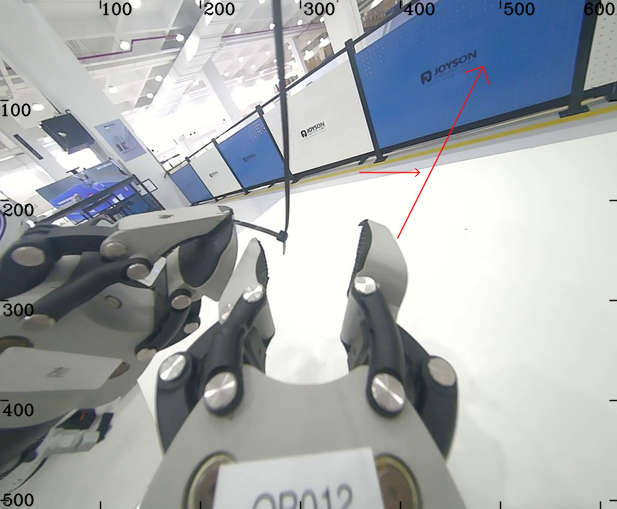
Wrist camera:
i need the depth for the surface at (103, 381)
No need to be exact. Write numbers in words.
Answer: eleven centimetres
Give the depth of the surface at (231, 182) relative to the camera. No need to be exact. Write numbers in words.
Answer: three hundred eighty-eight centimetres
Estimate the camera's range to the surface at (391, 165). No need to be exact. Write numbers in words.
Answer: two hundred ten centimetres
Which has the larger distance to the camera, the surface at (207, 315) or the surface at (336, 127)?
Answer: the surface at (336, 127)
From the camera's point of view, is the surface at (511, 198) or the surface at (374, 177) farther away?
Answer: the surface at (374, 177)
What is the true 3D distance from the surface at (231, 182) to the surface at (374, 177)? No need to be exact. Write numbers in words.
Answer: two hundred seventy-six centimetres
